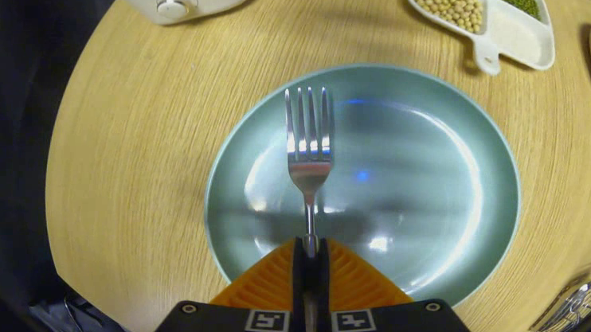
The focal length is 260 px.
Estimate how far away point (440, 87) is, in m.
0.14
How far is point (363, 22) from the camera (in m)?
0.19
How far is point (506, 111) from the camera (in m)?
0.17
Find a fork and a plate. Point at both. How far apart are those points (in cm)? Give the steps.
Fork: at (311, 155), depth ≈ 15.2 cm
Plate: at (417, 199), depth ≈ 15.8 cm
Difference across the image ≈ 7.8 cm
Depth difference = 15.8 - 15.2 = 0.6 cm
Total distance = √(difference across the image² + depth difference²) = √(7.8² + 0.6²) = 7.8 cm
